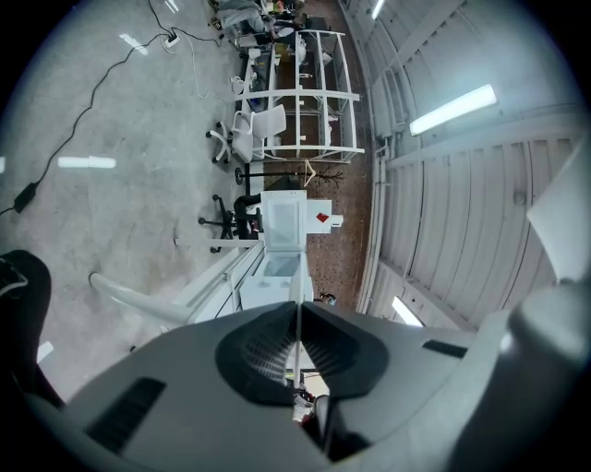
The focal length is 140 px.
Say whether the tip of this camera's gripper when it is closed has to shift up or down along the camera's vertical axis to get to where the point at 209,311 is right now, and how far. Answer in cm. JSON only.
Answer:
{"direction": "down", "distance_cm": 11.2}

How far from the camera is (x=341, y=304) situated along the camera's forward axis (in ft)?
9.027

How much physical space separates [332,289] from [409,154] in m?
2.697

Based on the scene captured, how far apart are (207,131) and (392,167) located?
266.7cm

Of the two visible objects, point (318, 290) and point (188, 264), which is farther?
point (318, 290)

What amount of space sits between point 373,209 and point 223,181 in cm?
233.8

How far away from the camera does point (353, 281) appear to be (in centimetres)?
264.6

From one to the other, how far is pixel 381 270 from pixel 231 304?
283.3 centimetres

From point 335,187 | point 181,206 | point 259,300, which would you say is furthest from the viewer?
point 335,187

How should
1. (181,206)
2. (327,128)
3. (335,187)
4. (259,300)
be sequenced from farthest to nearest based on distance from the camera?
1. (335,187)
2. (327,128)
3. (181,206)
4. (259,300)

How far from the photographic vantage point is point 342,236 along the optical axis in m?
2.473

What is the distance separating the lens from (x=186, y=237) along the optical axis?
3.039ft

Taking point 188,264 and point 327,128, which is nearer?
point 188,264

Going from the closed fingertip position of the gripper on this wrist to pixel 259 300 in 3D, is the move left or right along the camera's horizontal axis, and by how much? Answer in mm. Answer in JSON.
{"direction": "left", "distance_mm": 120}

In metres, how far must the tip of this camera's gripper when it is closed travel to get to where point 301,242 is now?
0.632

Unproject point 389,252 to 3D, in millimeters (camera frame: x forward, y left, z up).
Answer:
(2273, -1682, -376)

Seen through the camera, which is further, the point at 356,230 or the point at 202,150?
the point at 356,230

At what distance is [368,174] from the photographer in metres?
2.255

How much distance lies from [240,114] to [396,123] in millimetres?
2084

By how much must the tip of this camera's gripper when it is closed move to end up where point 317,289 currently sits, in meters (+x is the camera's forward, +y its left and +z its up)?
(2.567, -0.385, -1.111)

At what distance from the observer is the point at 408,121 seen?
1349 mm

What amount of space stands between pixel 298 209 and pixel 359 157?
2.253 m

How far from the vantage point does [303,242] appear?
2.431 feet

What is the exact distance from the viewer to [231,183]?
1707 millimetres

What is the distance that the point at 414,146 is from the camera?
1449mm

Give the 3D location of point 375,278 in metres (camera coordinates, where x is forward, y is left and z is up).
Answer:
(2.588, -1.614, -0.983)

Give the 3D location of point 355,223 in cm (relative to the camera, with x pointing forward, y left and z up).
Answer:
(242.7, -106.5, 15.2)
